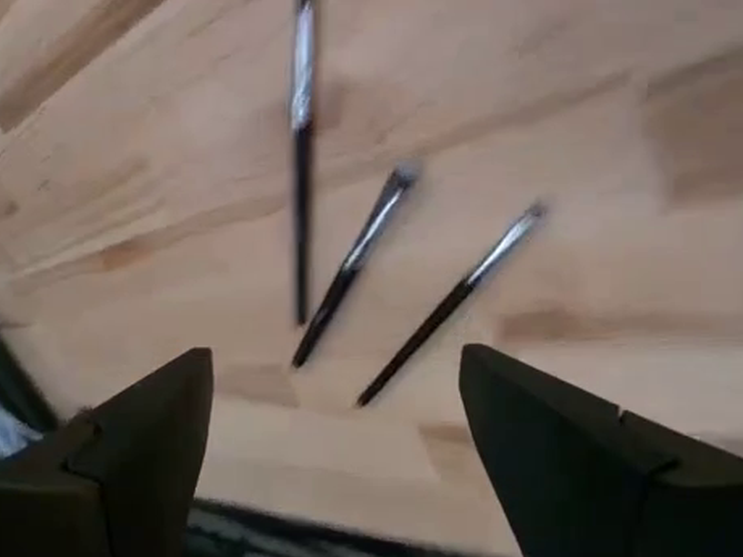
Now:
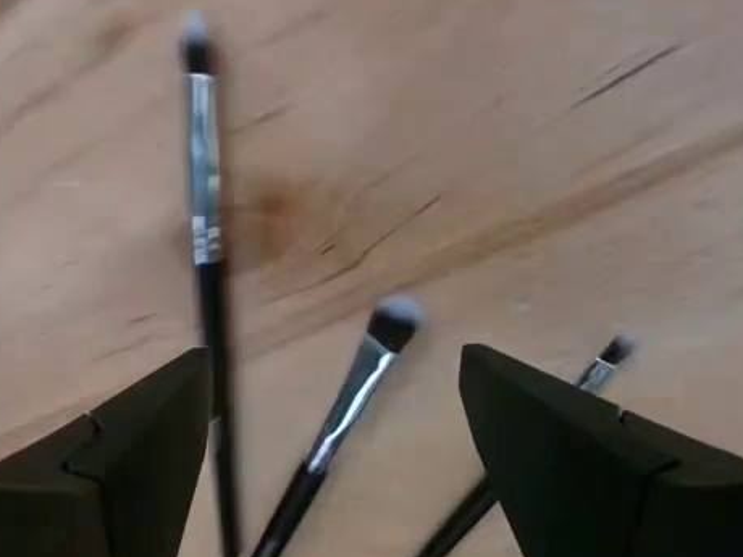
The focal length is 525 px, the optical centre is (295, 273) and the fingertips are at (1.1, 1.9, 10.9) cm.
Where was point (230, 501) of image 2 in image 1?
[303, 279]
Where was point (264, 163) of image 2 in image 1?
[336, 70]
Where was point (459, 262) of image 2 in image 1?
[444, 143]
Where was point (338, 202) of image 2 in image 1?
[376, 98]
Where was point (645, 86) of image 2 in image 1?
[560, 44]
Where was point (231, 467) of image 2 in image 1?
[305, 255]
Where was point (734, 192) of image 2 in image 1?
[616, 118]
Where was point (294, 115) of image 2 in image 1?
[355, 41]
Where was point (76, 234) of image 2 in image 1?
[229, 102]
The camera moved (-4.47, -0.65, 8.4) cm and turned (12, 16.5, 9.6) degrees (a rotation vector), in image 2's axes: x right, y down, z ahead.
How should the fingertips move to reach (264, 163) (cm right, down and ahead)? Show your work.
In image 1: (336, 70)
Lens distortion: small
Without the rotation = (336, 70) rotated by (-12, -16.5, -9.6) degrees = (160, 194)
Shift in x = 160 - 264 = -104 px
Pixels from centre = 160 - 295 = -135 px
Depth = (focal length * move right - pixels from centre * move ahead) / shift = (525 * (-4.47) - (-135) * 8.4) / (-104) = (-2346.75 - (-1134)) / (-104) = -1212.75 / (-104) = 11.7 cm
Right of the camera = (x - centre x) * depth / focal length = (264 - 295) * 11.7 / 525 = -0.7 cm
Down from the camera = (y - centre y) * depth / focal length = (163 - 273) * 11.7 / 525 = -2.5 cm
From the fingertips = (right, down, depth) - fingertips = (-0.7, -2.5, 11.7) - (1.1, 1.9, 10.9) = (-1.8, -4.4, 0.8) cm
If I closed now, would that point be between the fingertips? no
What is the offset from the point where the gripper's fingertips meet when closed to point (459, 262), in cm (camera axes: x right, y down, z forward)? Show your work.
In image 1: (444, 143)
Lens distortion: small
Without the rotation = (444, 143) rotated by (-12, -16.5, -9.6) degrees = (274, 249)
Shift in x = 274 - 459 = -185 px
Pixels from centre = 274 - 295 = -21 px
Depth = (focal length * move right - pixels from centre * move ahead) / shift = (525 * (-4.47) - (-21) * 8.4) / (-185) = (-2346.75 - (-176.4)) / (-185) = -2170.35 / (-185) = 11.7 cm
Right of the camera = (x - centre x) * depth / focal length = (459 - 295) * 11.7 / 525 = 3.7 cm
Down from the camera = (y - centre y) * depth / focal length = (262 - 273) * 11.7 / 525 = -0.2 cm
From the fingertips = (right, down, depth) - fingertips = (3.7, -0.2, 11.7) - (1.1, 1.9, 10.9) = (2.6, -2.1, 0.8) cm
If I closed now, would that point be between the fingertips? maybe
